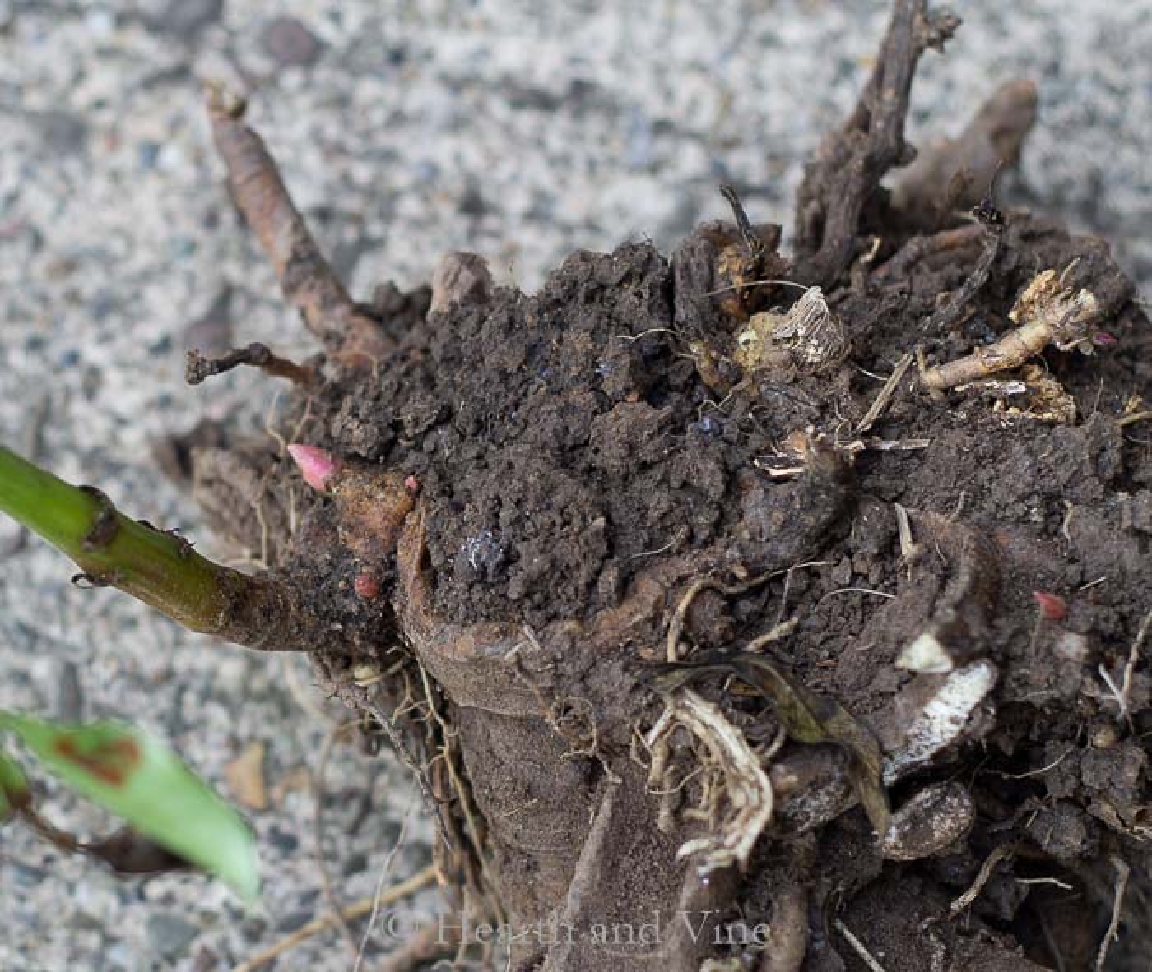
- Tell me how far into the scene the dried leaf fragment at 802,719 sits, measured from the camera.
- about 11 inches
